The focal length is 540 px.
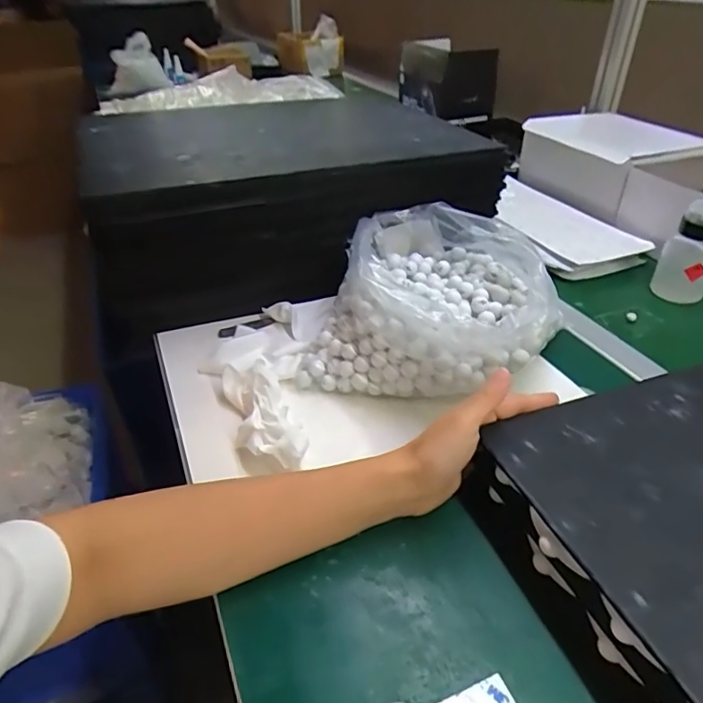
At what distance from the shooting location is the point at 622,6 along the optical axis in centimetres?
101.5

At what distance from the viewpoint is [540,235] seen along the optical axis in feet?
2.724

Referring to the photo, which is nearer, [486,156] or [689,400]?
[689,400]

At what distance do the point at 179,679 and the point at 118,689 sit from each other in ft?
0.299

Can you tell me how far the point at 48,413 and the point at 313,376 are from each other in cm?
59.5

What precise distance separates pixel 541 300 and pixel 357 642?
299mm

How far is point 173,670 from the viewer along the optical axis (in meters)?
0.858

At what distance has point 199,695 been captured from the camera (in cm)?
85.8

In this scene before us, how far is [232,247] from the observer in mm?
620

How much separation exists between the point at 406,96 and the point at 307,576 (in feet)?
3.886

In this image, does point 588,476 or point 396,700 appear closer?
point 396,700

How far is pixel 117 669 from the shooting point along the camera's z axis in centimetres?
84.4

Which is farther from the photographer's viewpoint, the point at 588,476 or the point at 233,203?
the point at 233,203

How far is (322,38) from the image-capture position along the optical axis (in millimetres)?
1737

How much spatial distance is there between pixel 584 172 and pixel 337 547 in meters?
0.756

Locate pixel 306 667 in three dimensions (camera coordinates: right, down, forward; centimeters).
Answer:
(-2.7, 19.0, 32.2)

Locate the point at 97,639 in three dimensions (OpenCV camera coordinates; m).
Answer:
(-0.401, 0.455, 0.844)

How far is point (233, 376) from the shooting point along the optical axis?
19.97 inches

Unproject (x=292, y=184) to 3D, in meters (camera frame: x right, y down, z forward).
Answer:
(-0.061, -0.171, 0.549)

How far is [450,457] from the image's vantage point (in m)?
0.370

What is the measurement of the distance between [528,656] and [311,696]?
0.138 meters

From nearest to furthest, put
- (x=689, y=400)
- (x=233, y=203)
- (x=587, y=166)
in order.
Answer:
(x=689, y=400)
(x=233, y=203)
(x=587, y=166)

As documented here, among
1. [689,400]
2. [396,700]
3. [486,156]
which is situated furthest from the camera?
[486,156]
